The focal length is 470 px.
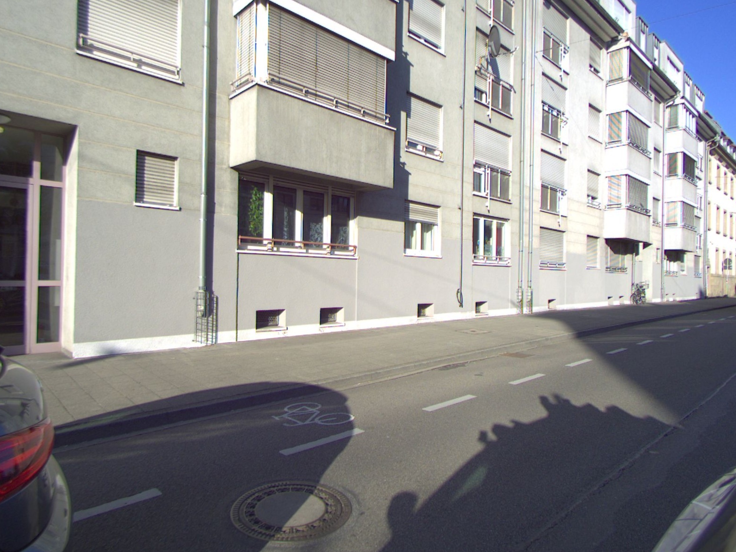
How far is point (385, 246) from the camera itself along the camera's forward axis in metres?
11.4

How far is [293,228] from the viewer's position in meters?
9.92

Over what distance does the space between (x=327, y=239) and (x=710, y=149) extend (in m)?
37.7

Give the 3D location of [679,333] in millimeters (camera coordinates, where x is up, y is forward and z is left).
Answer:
(-1399, 12621, -7890)

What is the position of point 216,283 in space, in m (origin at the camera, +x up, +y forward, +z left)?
(-0.13, 8.19, 2.73)

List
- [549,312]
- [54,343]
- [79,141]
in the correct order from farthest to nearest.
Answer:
[549,312] > [54,343] > [79,141]

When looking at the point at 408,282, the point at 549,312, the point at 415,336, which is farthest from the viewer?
the point at 549,312

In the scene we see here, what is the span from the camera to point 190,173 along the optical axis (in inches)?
306

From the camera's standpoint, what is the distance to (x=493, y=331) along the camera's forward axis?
11.0 metres

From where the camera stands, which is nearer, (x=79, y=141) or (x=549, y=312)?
(x=79, y=141)

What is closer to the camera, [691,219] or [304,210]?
[304,210]

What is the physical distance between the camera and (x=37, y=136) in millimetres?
6787

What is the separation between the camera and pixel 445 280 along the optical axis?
1315 cm

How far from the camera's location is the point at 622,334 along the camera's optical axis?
1225cm

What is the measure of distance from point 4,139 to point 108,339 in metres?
4.04

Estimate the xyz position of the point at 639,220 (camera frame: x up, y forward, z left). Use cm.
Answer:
(244, 2214, -1217)

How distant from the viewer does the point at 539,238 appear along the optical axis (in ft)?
56.5

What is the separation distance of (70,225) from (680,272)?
33.7 m

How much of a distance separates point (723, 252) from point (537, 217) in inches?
1313

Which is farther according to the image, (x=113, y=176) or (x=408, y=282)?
(x=408, y=282)

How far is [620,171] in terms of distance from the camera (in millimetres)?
21621

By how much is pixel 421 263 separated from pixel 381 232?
1.69 m

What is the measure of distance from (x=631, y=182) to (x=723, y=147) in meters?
24.4
